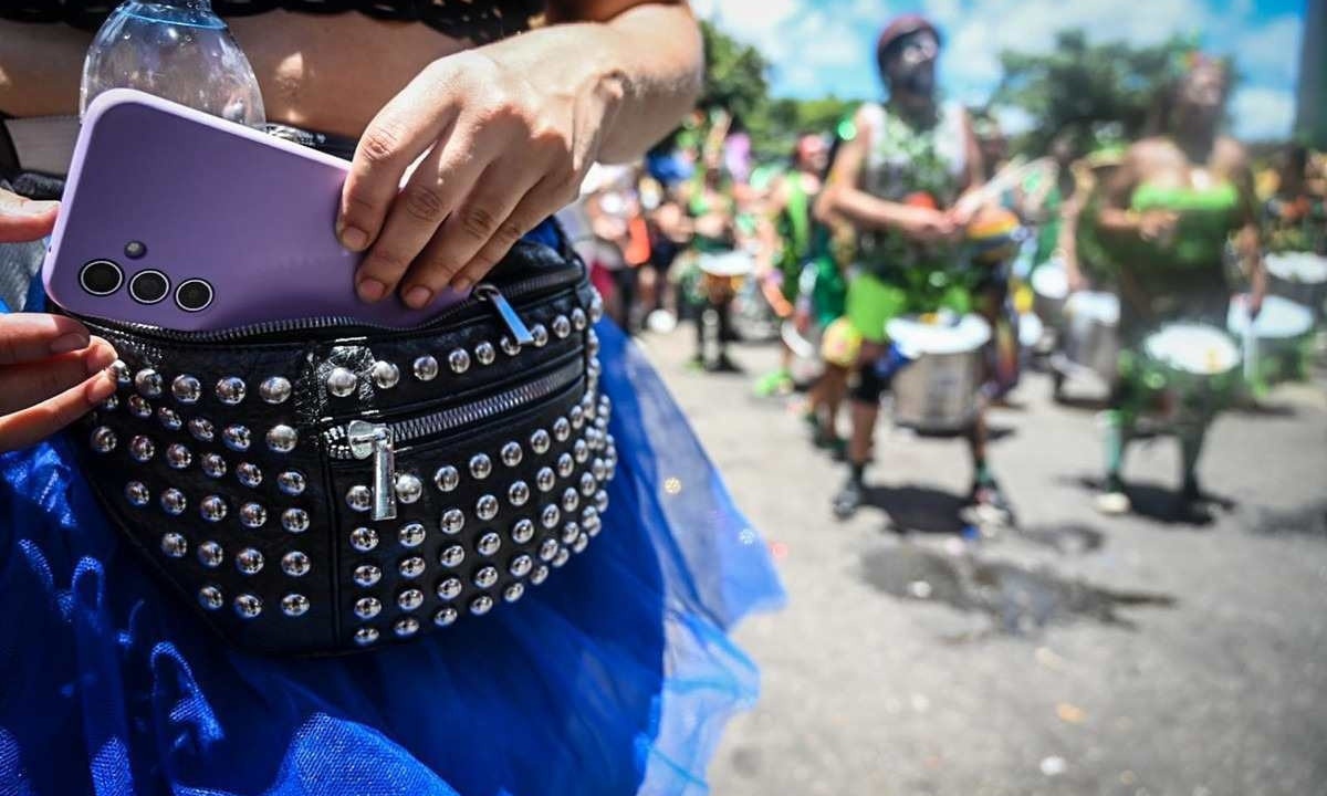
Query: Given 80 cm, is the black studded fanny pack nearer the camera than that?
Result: yes
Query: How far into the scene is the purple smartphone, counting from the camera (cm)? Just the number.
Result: 45.1
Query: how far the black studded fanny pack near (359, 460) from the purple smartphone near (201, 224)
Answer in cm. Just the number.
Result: 10.3
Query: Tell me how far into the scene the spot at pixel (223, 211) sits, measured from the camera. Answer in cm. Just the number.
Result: 45.0
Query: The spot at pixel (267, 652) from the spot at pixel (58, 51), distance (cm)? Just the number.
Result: 25.3
